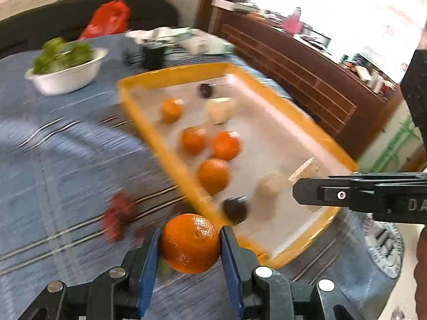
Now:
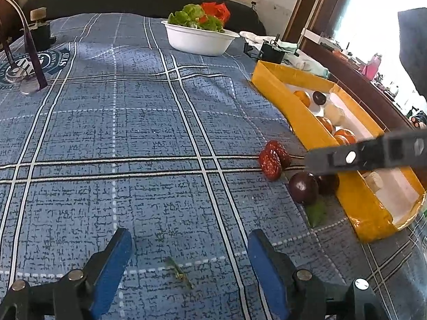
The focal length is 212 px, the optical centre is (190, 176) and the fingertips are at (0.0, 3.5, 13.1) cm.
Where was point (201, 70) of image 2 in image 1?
[56, 125]
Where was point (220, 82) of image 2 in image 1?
[74, 132]
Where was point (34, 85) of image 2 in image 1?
out of view
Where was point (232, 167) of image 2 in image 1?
[80, 238]
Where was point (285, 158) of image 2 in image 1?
[129, 211]
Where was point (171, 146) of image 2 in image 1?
[32, 231]
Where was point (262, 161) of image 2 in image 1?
[105, 223]
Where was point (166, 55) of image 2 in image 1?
[32, 114]
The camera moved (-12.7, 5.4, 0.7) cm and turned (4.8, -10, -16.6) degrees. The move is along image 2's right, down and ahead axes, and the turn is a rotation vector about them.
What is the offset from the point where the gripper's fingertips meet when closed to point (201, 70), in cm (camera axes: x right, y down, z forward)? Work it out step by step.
Match in image 1: (56, 125)
Lens distortion: too large to triangulate
Depth ~ 26.5 cm
Right of the camera ~ 1.5 cm
Down from the camera ~ -14.6 cm
Offset = (right, down, depth) - fingertips = (1.5, -14.6, 26.5) - (0.0, 3.5, 13.1) = (1.5, -18.1, 13.4) cm
Would closing now pinch that exact spot? no
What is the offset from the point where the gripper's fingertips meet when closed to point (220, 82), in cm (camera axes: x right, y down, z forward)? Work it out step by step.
Match in image 1: (74, 132)
Lens distortion: too large to triangulate
Depth ~ 26.6 cm
Right of the camera ~ 4.0 cm
Down from the camera ~ -12.7 cm
Offset = (right, down, depth) - fingertips = (4.0, -12.7, 26.6) - (0.0, 3.5, 13.1) = (4.0, -16.2, 13.5) cm
Would closing now pinch that exact spot? no
